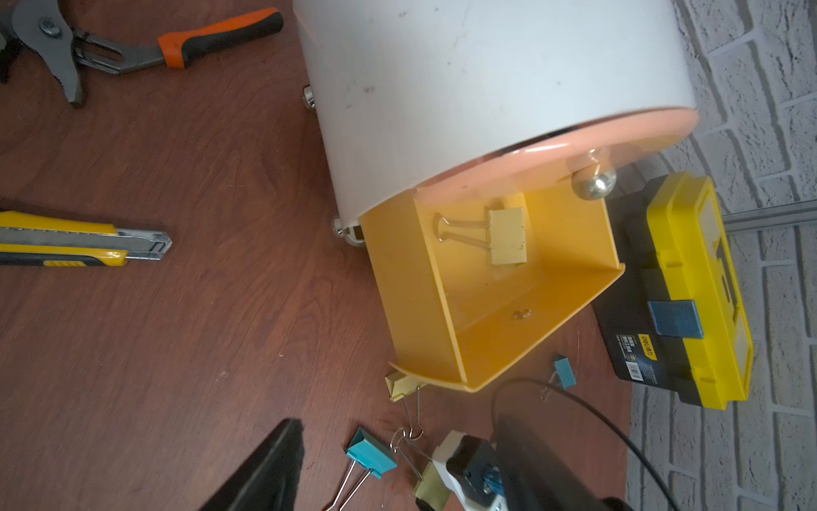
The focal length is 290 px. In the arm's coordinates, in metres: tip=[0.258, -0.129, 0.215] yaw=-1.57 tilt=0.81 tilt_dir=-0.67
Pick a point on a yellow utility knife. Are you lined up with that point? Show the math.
Yellow utility knife: pixel (78, 247)
Going straight down, the gripper lands at: (281, 346)
Offset right in the picture: about -0.134 m
Offset up in the picture: about 0.073 m
Picture right, in the arm's axes = (cos(yaw), sin(yaw)) = (cos(-1.57), sin(-1.57)) = (0.001, -1.000)
Picture up, in the arm's axes = (-sin(yaw), cos(yaw)) = (1.000, 0.001)
Move = offset right * picture right + offset up * picture up = -0.134 * (0.001, -1.000) + 0.073 * (1.000, 0.001) = (0.073, 0.134) m
Target = tip + move = (0.258, -0.129) + (0.073, 0.134) = (0.331, 0.005) m
Distance to move = sqrt(0.073^2 + 0.134^2) = 0.153 m
Lined up (within 0.02 m)? 0.153 >= 0.02, so no
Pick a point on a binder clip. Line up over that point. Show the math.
Binder clip: pixel (367, 453)
Going straight down, the gripper lands at: (281, 346)
Offset right in the picture: about 0.084 m
Offset up in the picture: about -0.102 m
Picture right, in the arm's axes = (cos(yaw), sin(yaw)) = (cos(-1.57), sin(-1.57)) = (0.001, -1.000)
Picture up, in the arm's axes = (-sin(yaw), cos(yaw)) = (1.000, 0.001)
Move = offset right * picture right + offset up * picture up = 0.084 * (0.001, -1.000) + (-0.102) * (1.000, 0.001) = (-0.102, -0.084) m
Target = tip + move = (0.258, -0.129) + (-0.102, -0.084) = (0.156, -0.213) m
Distance to move = sqrt((-0.102)^2 + (-0.084)^2) = 0.132 m
Lined up before moving (within 0.02 m)? 0.132 >= 0.02, so no
